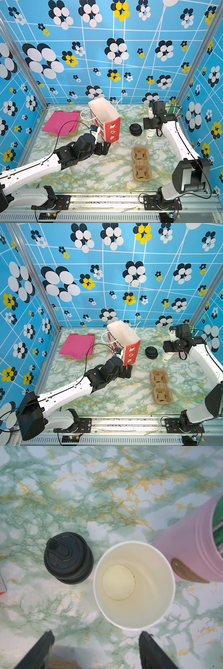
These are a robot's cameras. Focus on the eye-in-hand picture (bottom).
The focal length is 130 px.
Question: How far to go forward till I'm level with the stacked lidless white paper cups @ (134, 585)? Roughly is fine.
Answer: ~14 centimetres.

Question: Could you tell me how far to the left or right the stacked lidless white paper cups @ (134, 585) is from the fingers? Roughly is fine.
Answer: Right: 8 centimetres.

